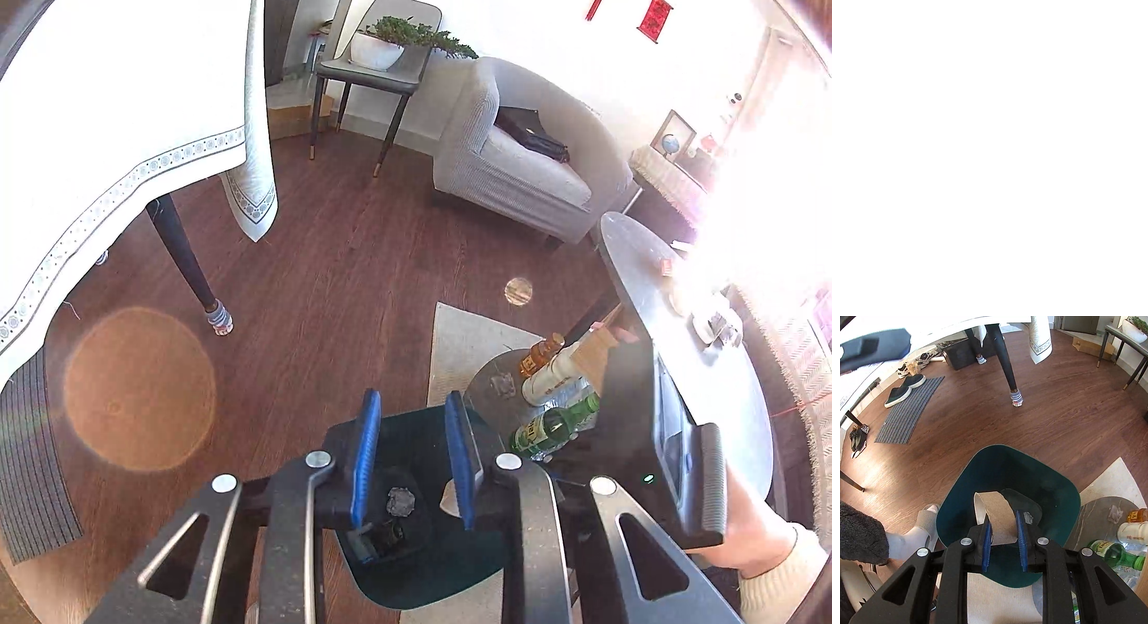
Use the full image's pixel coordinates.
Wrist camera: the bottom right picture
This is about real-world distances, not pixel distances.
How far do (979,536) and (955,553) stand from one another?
0.02 meters

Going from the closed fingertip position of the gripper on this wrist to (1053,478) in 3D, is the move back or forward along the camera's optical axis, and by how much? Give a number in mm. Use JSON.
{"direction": "forward", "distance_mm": 138}

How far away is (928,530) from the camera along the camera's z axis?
447 millimetres

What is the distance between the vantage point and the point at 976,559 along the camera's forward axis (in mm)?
65

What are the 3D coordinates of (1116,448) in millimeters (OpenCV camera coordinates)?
(584, -109, 511)

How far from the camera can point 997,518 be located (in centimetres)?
10.7

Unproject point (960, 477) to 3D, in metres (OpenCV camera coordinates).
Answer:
(-0.062, 0.013, 0.263)

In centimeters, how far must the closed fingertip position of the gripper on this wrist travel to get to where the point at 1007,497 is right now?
38.9

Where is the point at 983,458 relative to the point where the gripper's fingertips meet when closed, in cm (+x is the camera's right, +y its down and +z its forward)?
(-3.1, -6.4, 16.6)

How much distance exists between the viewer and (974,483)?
327 mm

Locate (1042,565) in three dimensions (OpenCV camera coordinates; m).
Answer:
(0.024, 0.049, 0.059)

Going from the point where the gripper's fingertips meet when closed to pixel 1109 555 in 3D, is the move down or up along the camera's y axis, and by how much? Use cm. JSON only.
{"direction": "down", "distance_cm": 14.4}

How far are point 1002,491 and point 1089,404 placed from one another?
0.66 metres

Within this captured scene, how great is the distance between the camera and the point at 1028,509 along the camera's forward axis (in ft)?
1.58

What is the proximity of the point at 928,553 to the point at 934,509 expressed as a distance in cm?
48.8

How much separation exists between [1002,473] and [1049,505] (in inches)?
6.61

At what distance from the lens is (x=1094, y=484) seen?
47.9cm

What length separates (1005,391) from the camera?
700 mm

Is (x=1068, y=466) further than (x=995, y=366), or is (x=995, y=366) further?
(x=995, y=366)

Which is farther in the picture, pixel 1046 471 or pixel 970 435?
pixel 970 435

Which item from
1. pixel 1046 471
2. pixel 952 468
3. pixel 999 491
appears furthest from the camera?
pixel 952 468

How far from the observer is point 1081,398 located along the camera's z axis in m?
0.63

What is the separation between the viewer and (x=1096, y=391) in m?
0.64

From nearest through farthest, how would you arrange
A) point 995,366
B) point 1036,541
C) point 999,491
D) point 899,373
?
point 1036,541 → point 999,491 → point 995,366 → point 899,373

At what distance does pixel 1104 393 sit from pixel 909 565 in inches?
42.70

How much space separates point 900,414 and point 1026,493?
94.5cm

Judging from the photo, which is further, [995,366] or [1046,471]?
[995,366]
